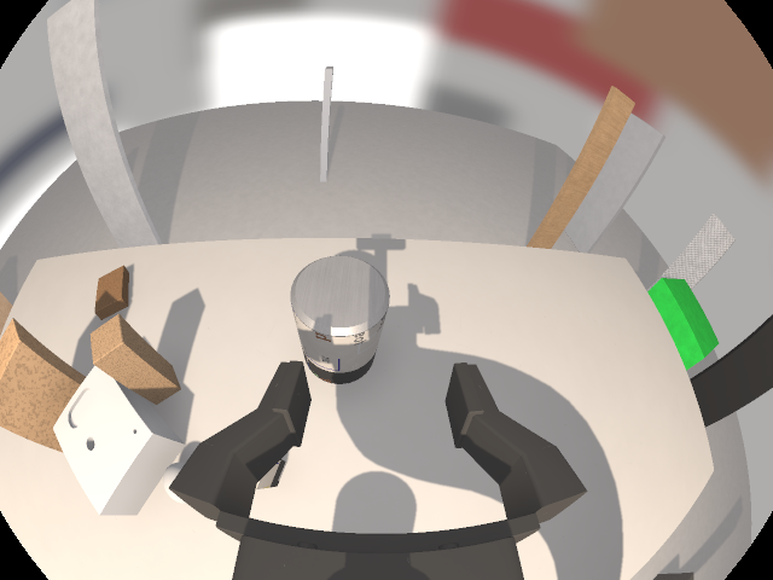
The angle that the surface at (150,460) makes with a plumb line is 0 deg.
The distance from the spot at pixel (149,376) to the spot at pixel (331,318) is 18.8 cm.
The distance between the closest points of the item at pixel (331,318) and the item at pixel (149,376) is 14.4 cm.
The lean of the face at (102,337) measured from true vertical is 90 deg.
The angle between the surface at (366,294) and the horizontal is 0 deg.
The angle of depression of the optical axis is 51 deg.
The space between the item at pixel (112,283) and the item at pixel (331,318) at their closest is 26.8 cm.
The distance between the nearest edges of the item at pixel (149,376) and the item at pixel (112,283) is 12.6 cm.
